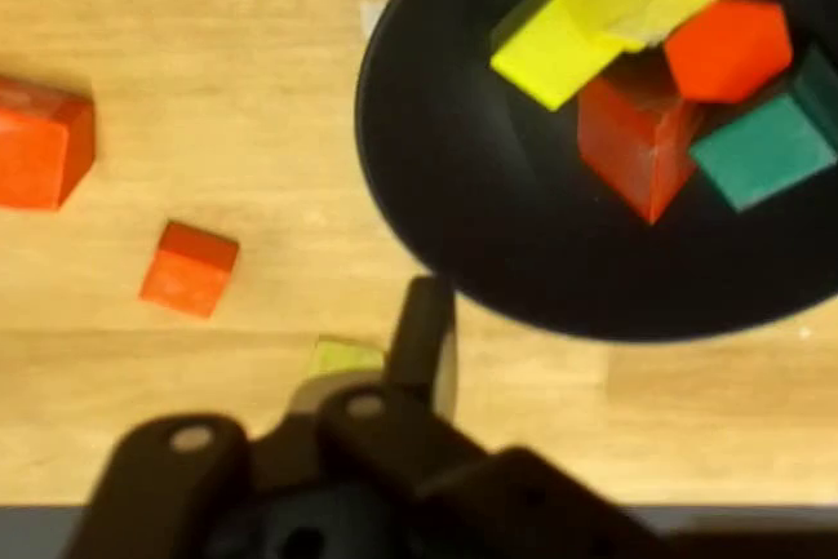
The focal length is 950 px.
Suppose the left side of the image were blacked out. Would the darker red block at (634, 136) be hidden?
No

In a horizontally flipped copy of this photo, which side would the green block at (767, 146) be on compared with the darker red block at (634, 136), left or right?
Left

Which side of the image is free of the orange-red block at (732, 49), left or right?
Left

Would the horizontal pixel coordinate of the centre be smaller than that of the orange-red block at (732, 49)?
Yes

